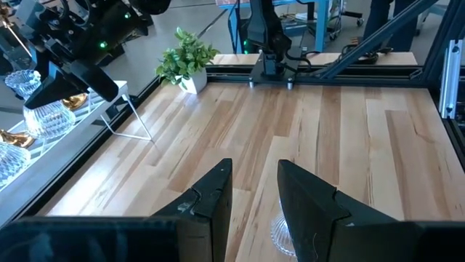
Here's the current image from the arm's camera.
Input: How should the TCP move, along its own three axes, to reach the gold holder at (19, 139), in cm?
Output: left: 34.7 centimeters / down: 7.9 centimeters / forward: 24.2 centimeters
